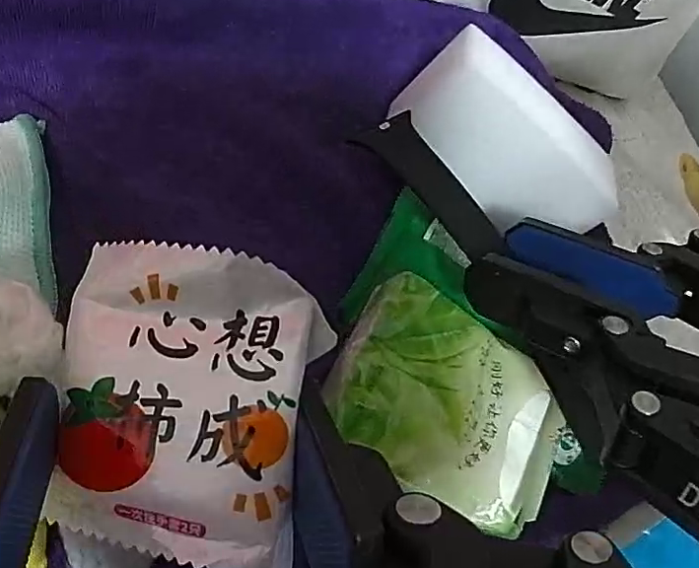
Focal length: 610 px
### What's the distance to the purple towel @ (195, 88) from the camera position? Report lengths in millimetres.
about 193 mm

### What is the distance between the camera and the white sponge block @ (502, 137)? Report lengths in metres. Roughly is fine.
about 0.19 m

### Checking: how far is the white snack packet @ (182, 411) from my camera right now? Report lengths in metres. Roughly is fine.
about 0.11 m

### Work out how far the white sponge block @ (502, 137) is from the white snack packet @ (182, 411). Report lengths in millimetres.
about 140 mm

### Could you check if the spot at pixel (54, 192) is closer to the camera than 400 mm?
yes

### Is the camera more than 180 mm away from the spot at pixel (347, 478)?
no

